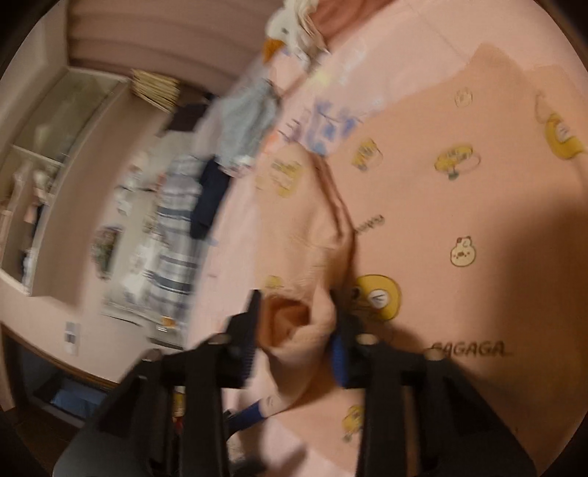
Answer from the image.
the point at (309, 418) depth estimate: 11.4 centimetres
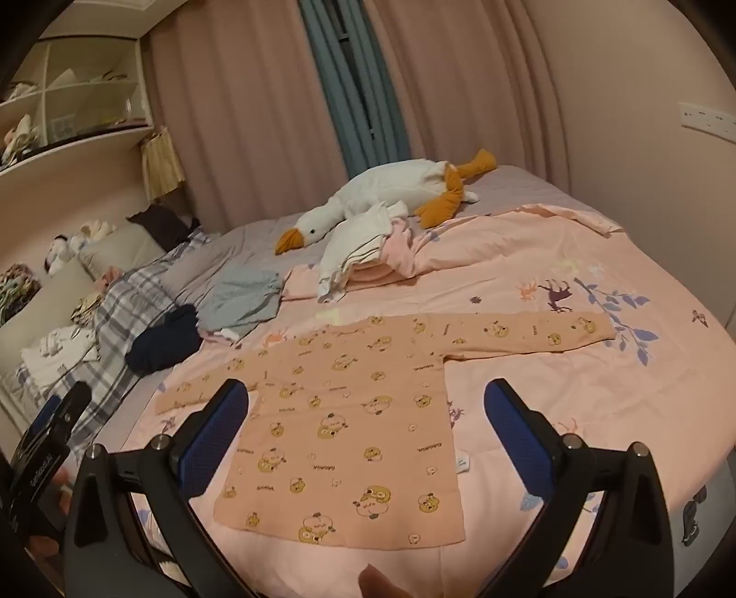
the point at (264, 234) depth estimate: 134.3 centimetres
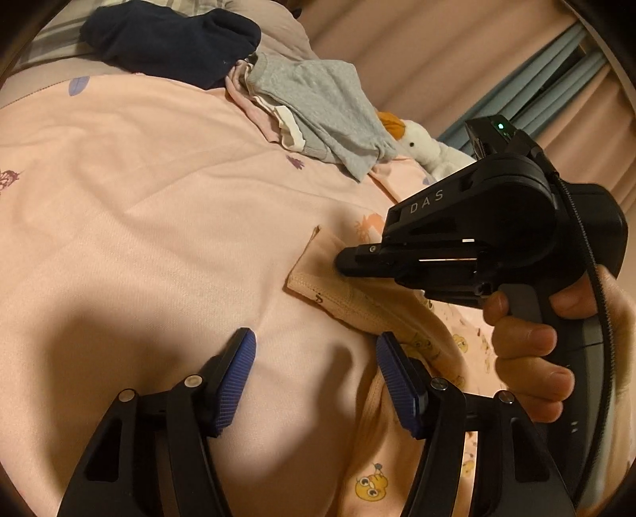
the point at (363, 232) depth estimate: 23.6 centimetres
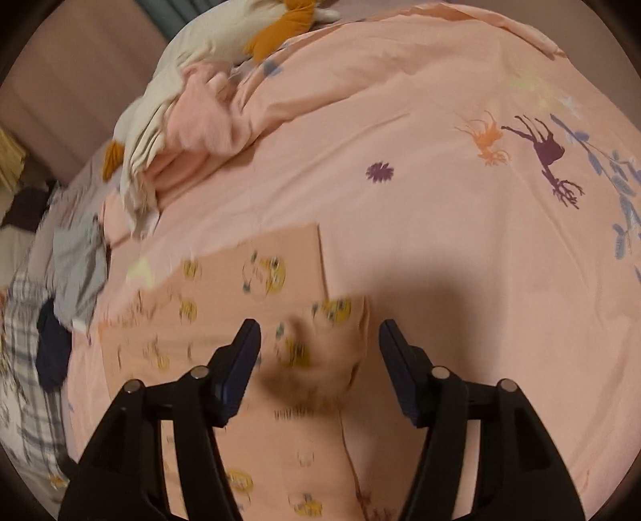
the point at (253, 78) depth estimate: 26.4 centimetres
